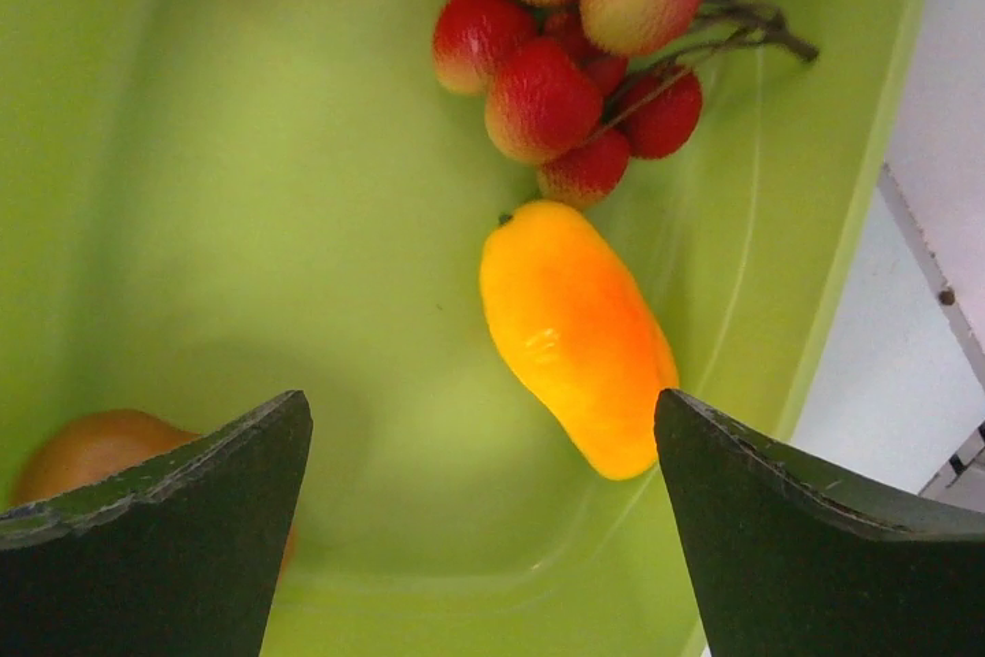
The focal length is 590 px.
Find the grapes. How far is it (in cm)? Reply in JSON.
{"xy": [569, 96], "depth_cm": 19.5}
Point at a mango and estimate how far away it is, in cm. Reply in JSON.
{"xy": [575, 342], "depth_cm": 21.5}
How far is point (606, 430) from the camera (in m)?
0.228
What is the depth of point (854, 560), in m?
0.069
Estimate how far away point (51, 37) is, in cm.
17.2
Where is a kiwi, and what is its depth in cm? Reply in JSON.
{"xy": [90, 452], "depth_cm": 18.3}
